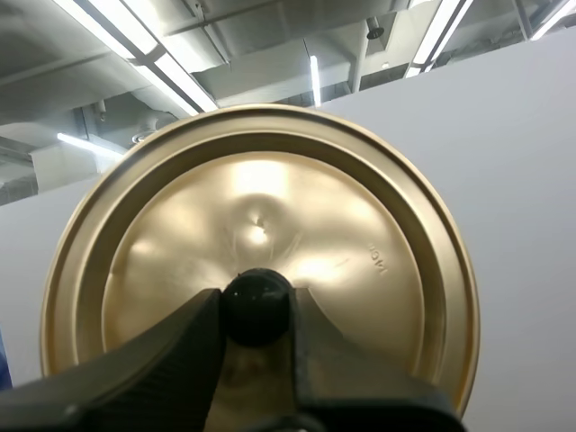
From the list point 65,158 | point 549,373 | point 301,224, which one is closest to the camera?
point 301,224

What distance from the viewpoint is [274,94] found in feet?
10.833

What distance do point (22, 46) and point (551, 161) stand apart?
8.447 feet

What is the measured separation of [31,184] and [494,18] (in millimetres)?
4897

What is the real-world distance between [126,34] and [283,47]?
1.265 metres

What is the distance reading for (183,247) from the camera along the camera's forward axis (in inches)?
5.79

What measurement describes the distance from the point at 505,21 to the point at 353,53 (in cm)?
141.7

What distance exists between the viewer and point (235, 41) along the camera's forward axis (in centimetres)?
223.7

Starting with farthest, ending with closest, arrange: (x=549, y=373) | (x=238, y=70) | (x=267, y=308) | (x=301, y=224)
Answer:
1. (x=238, y=70)
2. (x=549, y=373)
3. (x=301, y=224)
4. (x=267, y=308)

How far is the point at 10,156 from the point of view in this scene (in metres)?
3.493

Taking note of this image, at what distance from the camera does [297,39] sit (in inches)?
90.94

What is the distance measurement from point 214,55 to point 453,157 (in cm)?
227.8

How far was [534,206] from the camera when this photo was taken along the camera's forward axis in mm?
397

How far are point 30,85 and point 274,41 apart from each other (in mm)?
1629

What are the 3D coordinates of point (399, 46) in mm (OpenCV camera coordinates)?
(898, -1453, 2987)

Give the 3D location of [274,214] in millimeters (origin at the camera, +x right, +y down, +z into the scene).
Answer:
(-9, 0, 149)

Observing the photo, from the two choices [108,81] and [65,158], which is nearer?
[108,81]

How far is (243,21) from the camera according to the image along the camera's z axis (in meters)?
2.071

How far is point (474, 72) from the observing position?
1.341 feet

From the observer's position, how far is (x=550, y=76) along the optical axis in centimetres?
39.9

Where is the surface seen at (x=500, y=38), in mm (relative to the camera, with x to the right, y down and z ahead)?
(1992, -1712, 3346)

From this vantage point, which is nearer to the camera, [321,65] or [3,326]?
[3,326]

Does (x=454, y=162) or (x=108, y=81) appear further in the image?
(x=108, y=81)
